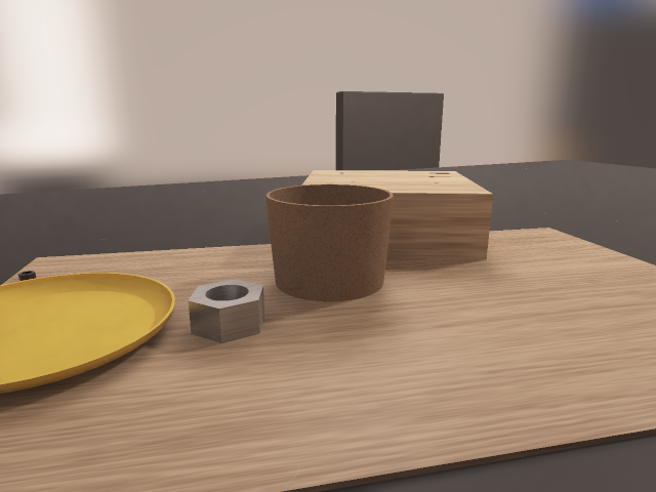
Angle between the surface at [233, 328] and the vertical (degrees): 0 degrees
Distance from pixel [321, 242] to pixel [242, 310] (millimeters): 68 mm
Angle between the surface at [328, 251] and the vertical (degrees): 4 degrees
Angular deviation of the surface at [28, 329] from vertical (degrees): 90 degrees
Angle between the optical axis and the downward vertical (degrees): 74 degrees
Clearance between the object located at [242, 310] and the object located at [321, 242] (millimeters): 33 mm
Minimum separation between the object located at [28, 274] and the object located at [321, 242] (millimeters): 179 mm
